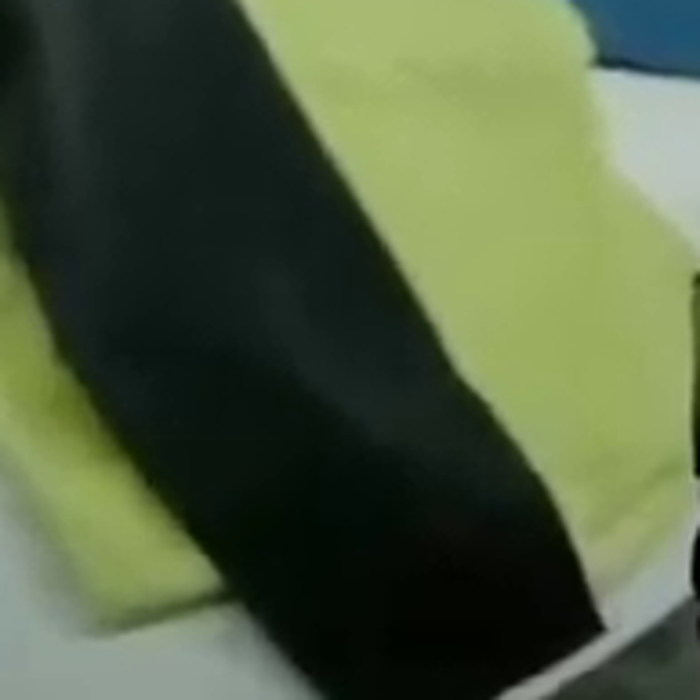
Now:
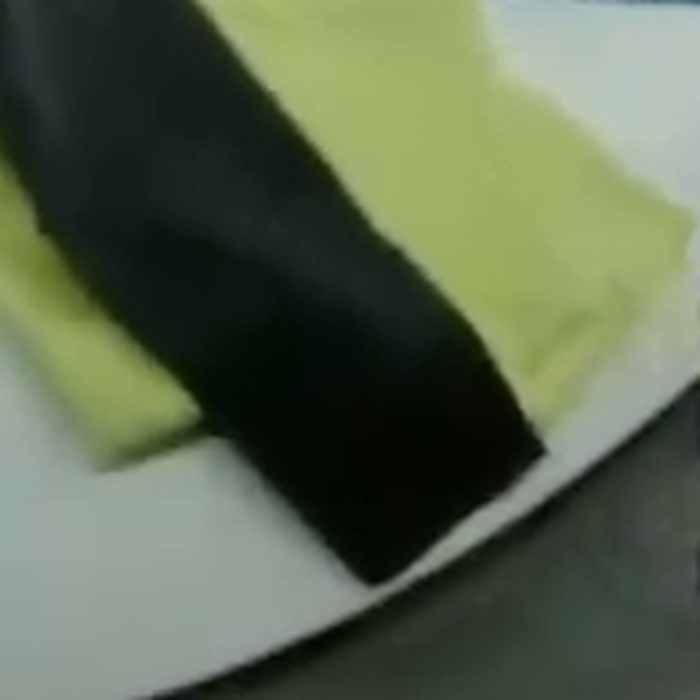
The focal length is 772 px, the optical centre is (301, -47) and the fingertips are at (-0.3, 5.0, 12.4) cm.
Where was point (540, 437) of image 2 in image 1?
[599, 609]
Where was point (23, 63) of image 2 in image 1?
[55, 119]
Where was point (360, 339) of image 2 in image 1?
[409, 477]
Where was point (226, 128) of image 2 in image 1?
[284, 212]
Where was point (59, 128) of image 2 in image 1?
[87, 208]
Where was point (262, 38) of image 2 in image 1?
[340, 104]
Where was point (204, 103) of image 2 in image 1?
[263, 180]
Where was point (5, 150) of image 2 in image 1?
[18, 240]
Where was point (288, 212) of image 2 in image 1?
[345, 320]
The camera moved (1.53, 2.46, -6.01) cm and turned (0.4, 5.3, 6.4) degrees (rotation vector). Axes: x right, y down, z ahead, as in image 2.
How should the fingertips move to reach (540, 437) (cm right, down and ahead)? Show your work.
Same point in image 1: (599, 609)
Lens distortion: too large to triangulate
Estimated depth ≈ 23.6 cm
Right of the camera ≈ 8.9 cm
Down from the camera ≈ 18.0 cm
From the fingertips = (right, down, depth) - fingertips = (8.9, 18.0, 23.6) - (-0.3, 5.0, 12.4) = (9.2, 13.0, 11.2) cm
Would closing now pinch that exact spot? no
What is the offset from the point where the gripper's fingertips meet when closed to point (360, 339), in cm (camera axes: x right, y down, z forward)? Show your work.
Same point in image 1: (409, 477)
Lens distortion: too large to triangulate
Estimated depth ≈ 24.1 cm
Right of the camera ≈ 2.1 cm
Down from the camera ≈ 13.2 cm
From the fingertips = (right, down, depth) - fingertips = (2.1, 13.2, 24.1) - (-0.3, 5.0, 12.4) = (2.4, 8.2, 11.7) cm
Would closing now pinch that exact spot? no
